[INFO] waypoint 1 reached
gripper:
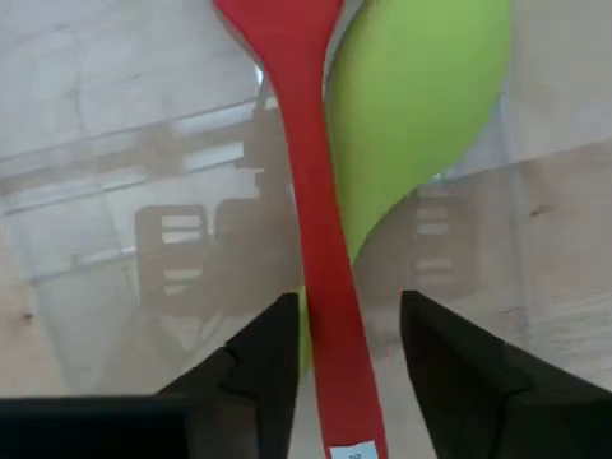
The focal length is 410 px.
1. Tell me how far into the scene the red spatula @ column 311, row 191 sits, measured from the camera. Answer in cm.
10.0 cm.
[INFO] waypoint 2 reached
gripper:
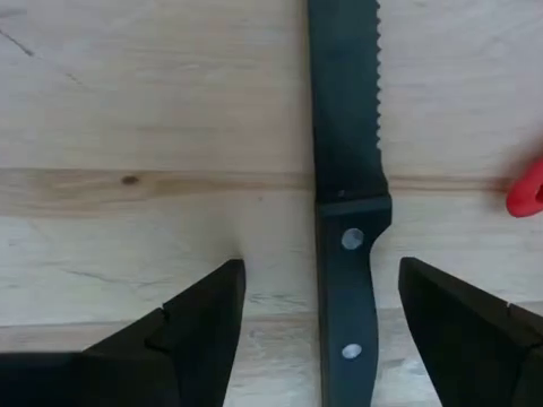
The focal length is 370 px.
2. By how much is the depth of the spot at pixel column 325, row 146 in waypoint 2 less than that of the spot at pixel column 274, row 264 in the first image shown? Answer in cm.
3.5 cm.
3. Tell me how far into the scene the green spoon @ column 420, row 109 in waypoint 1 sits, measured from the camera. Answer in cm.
9.9 cm.
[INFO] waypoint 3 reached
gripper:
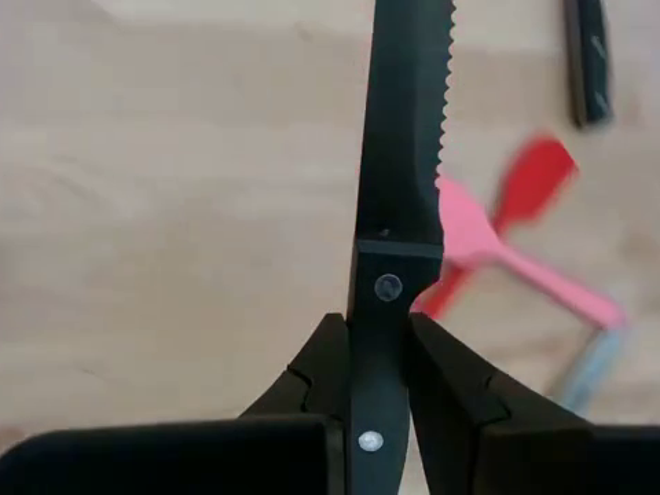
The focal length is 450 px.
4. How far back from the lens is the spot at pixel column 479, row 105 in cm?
26.9 cm.
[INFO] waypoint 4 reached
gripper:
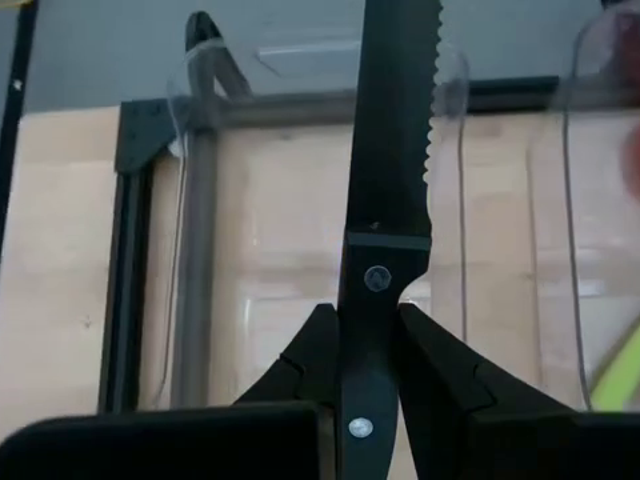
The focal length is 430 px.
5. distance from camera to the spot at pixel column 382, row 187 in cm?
9.5 cm.
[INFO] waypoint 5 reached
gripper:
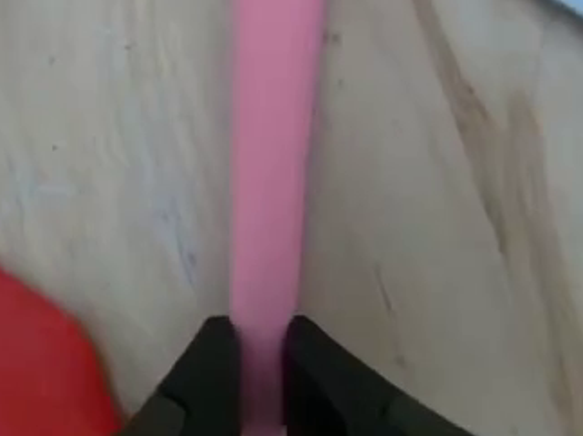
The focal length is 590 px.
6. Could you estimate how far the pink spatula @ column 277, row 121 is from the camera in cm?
9.8 cm.
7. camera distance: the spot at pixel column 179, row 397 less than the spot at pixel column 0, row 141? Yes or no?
Yes.
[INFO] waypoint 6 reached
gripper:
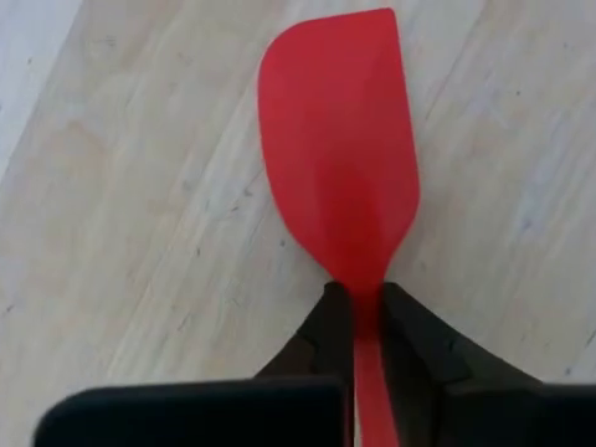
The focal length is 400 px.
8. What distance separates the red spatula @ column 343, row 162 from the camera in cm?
7.9 cm.
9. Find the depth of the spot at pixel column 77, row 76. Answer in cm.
7.8 cm.
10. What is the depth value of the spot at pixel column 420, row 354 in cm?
6.5 cm.
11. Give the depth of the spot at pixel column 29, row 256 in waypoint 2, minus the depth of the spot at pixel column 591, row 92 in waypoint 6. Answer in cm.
2.3 cm.
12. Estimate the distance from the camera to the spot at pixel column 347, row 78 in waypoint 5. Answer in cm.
10.3 cm.
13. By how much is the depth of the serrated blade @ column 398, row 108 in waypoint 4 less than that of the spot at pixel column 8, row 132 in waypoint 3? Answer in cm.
9.5 cm.
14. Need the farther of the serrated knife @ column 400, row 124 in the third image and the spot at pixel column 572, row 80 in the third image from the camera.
The spot at pixel column 572, row 80 in the third image.
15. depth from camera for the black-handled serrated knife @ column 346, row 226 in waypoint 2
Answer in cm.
9.3 cm.
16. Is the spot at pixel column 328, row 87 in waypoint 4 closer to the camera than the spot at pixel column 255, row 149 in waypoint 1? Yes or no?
No.
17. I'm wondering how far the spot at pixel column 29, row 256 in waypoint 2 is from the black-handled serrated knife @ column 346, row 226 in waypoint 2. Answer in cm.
7.9 cm.
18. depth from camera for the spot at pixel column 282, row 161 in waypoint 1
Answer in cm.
11.5 cm.
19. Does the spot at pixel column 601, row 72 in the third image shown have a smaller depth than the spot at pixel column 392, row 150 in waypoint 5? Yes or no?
No.
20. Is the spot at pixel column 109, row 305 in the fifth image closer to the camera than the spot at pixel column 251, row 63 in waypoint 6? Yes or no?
No.
